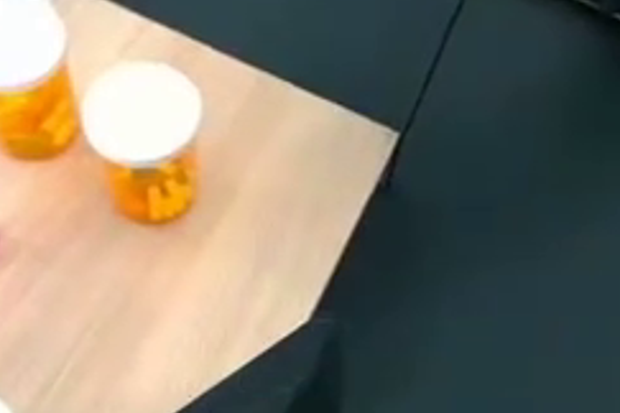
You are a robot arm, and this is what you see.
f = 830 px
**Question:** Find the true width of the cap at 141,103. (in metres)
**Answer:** 0.046

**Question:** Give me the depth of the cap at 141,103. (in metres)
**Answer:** 0.325

